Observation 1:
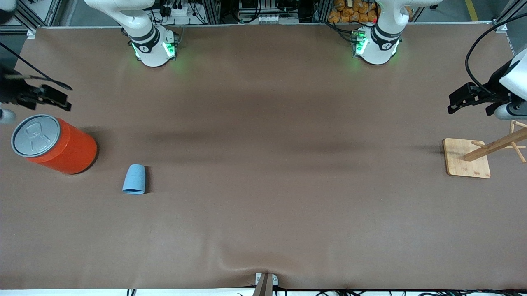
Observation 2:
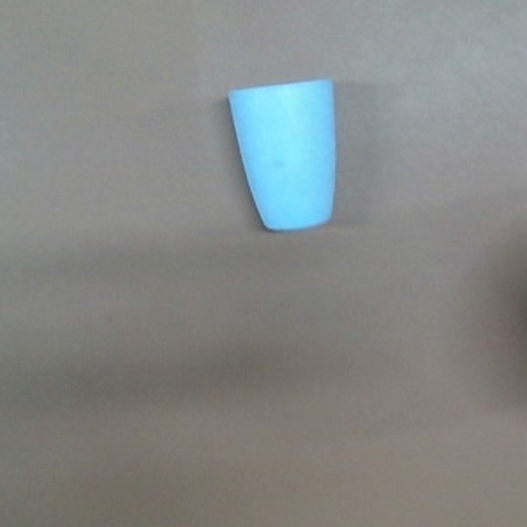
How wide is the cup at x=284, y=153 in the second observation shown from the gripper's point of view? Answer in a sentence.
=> The cup at x=284, y=153 in the second observation shown measures 7.0 cm across.
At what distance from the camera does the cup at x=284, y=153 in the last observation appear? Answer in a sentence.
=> The z-distance from the camera to the cup at x=284, y=153 in the last observation is 48.3 cm.
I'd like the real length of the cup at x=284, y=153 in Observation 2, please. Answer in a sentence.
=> The real-world length of the cup at x=284, y=153 in Observation 2 comes to approximately 10.5 cm.
